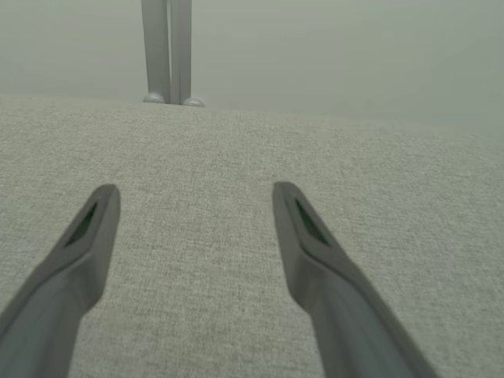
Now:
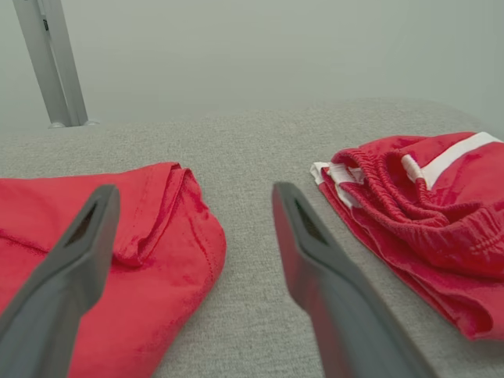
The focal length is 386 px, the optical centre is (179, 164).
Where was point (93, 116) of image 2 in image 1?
[198, 95]
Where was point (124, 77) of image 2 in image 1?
[246, 55]
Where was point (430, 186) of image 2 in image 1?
out of view
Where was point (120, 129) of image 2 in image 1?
[261, 125]
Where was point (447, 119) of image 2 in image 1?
out of view
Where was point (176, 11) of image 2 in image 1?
out of view
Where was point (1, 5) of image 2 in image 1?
out of view
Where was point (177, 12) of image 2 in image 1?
out of view
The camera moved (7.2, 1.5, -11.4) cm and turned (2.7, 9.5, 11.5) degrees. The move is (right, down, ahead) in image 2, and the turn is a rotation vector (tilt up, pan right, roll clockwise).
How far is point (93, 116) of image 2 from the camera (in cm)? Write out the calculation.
Match in image 1: (198, 95)
Lens distortion: small
With the camera's turn undone = (198, 95) rotated by (-2.7, -9.5, -11.5) degrees = (122, 117)
Disparity in x = 122 - 93 = 29 px
Pixels from centre = 122 - 179 = -57 px
Depth = (focal length * move right - pixels from centre * move ahead) / disparity = (386 * 7.2 - (-57) * (-11.4)) / 29 = (2779.2 - 649.8) / 29 = 2129.4 / 29 = 73.4 cm
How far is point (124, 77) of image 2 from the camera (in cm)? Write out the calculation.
Match in image 1: (246, 55)
Lens distortion: small
With the camera's turn undone = (246, 55) rotated by (-2.7, -9.5, -11.5) degrees = (161, 71)
Disparity in x = 161 - 124 = 37 px
Pixels from centre = 161 - 179 = -18 px
Depth = (focal length * move right - pixels from centre * move ahead) / disparity = (386 * 7.2 - (-18) * (-11.4)) / 37 = (2779.2 - 205.2) / 37 = 2574 / 37 = 69.6 cm
